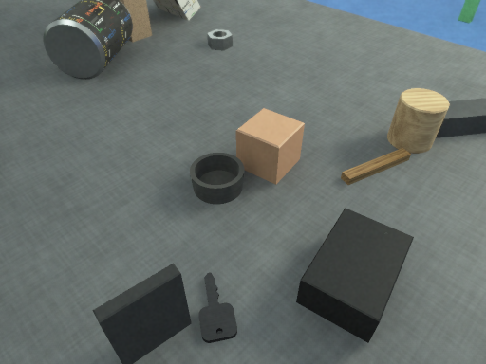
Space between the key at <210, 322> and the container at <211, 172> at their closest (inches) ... 3 inches
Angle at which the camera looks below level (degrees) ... 43 degrees
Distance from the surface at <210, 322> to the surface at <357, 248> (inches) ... 4 inches
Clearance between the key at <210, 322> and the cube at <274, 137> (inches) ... 4 inches
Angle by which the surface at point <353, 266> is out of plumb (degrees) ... 90 degrees
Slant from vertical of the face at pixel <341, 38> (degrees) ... 90 degrees
